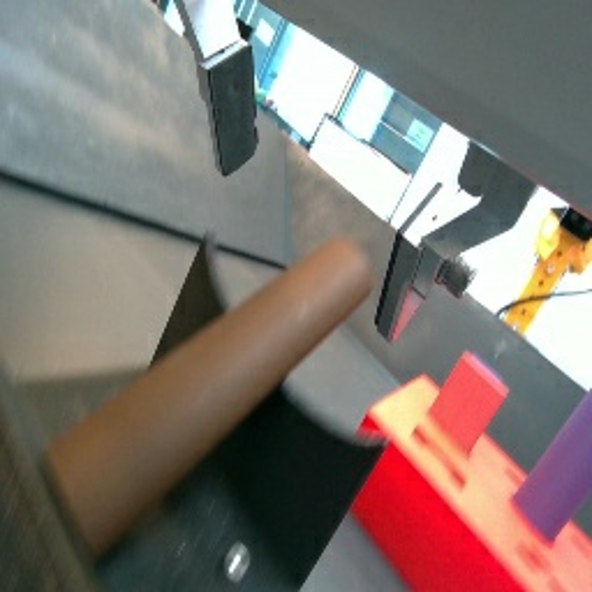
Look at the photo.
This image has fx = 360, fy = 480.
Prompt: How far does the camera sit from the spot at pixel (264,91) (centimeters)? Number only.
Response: 324.8

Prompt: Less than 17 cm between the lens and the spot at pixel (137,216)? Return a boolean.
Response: False

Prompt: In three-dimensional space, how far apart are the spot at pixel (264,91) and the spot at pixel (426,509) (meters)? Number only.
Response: 3.388

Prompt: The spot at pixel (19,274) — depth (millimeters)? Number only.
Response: 205

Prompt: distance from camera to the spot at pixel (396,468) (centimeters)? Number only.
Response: 22.6

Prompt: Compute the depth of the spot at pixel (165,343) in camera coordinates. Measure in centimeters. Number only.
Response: 20.2

